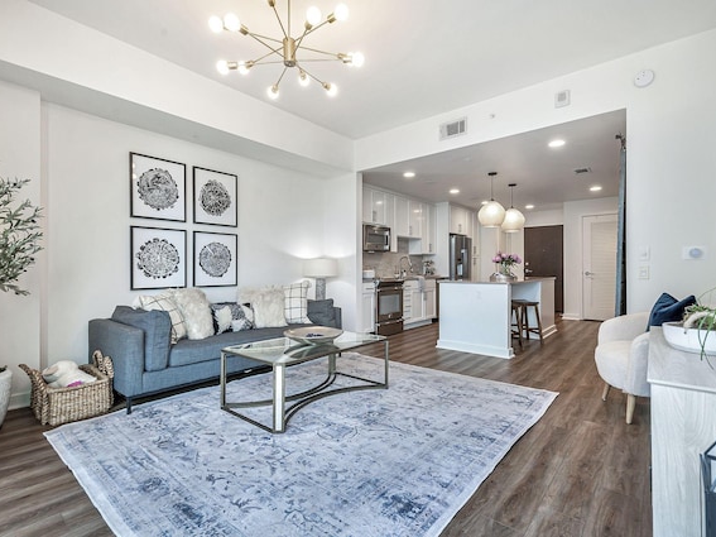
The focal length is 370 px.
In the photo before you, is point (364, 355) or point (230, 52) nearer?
point (230, 52)

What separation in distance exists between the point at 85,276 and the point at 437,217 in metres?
6.42

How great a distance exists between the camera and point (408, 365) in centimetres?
409

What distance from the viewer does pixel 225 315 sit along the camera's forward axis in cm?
377

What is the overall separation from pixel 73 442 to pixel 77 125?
8.83ft

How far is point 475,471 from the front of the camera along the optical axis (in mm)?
1959

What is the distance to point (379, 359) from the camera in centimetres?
436

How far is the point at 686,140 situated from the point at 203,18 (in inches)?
152

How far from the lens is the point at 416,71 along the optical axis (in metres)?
3.47

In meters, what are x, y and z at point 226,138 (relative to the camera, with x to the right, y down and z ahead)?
(-1.41, -1.39, 3.95)

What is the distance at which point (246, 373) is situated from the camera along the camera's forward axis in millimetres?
3760

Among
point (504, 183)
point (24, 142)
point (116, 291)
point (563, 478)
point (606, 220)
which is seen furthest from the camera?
point (606, 220)

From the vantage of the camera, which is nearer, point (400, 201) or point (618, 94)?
point (618, 94)

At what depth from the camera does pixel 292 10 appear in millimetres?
2634

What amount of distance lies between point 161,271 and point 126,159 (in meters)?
1.14

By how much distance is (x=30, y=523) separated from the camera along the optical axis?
60.9 inches

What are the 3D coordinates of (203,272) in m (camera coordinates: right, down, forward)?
(-1.75, 0.04, 4.18)

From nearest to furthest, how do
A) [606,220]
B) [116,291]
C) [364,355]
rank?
[116,291], [364,355], [606,220]

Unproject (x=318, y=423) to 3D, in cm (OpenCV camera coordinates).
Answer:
(-27, 106, 254)

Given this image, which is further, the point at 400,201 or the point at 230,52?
the point at 400,201

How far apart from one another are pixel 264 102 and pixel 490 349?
3.94 metres

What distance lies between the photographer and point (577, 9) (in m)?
2.67

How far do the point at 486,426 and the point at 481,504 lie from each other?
0.86m
